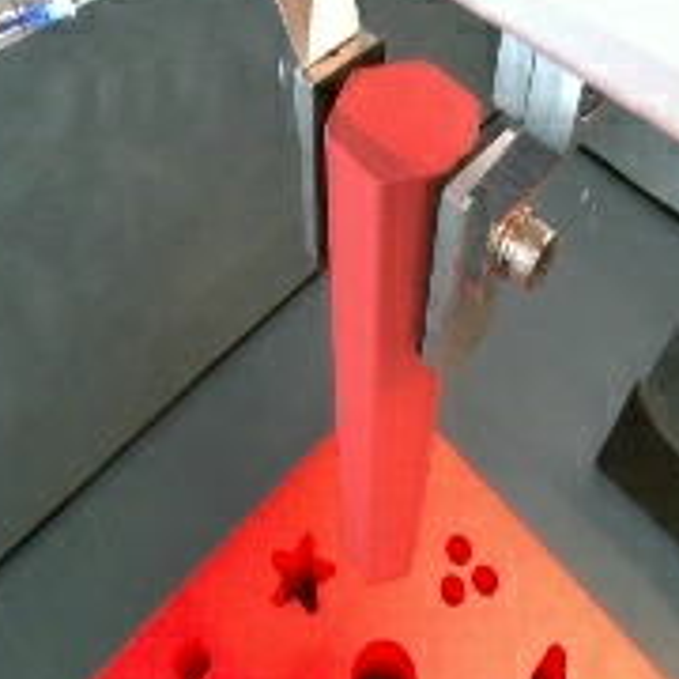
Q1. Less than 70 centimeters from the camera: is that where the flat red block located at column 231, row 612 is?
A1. Yes.

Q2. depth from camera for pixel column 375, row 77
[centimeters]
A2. 12.8 centimeters.

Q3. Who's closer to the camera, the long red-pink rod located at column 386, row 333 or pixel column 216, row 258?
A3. The long red-pink rod located at column 386, row 333.

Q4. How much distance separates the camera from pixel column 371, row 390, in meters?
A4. 0.165 meters.

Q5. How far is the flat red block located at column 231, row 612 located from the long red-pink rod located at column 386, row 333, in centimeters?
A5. 22.3 centimeters.

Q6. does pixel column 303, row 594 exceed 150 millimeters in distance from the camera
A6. Yes.

